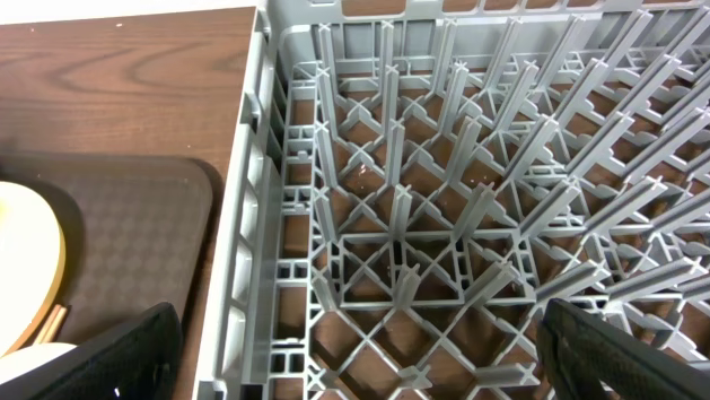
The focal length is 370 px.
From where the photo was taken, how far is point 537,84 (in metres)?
0.371

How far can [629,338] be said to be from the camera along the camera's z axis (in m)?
0.072

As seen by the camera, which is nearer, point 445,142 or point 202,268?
point 202,268

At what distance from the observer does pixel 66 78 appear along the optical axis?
41.9 cm

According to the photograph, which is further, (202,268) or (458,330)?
(202,268)

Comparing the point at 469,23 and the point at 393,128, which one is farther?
the point at 469,23

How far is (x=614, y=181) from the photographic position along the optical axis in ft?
1.055

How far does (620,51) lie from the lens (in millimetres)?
347

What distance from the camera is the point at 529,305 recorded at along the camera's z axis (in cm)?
27.2

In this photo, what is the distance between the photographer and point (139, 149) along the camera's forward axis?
367 millimetres

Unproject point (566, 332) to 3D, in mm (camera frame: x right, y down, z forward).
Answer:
(49, 31, 85)

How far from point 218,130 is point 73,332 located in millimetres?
213

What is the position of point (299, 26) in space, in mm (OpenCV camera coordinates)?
(-54, -169, 356)

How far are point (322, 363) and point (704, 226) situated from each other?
322 mm

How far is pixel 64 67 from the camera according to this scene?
16.80 inches

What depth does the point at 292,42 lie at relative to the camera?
0.364 metres

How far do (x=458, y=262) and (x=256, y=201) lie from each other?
16.3cm

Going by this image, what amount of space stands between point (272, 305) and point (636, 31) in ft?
1.289

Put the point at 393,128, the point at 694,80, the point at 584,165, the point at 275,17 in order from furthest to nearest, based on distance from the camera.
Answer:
1. the point at 694,80
2. the point at 275,17
3. the point at 584,165
4. the point at 393,128

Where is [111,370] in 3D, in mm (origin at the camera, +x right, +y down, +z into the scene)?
(-46, 32, 69)

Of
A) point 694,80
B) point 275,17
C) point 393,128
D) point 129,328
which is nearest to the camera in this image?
point 129,328

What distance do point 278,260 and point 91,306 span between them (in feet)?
0.518

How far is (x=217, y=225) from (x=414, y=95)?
232mm
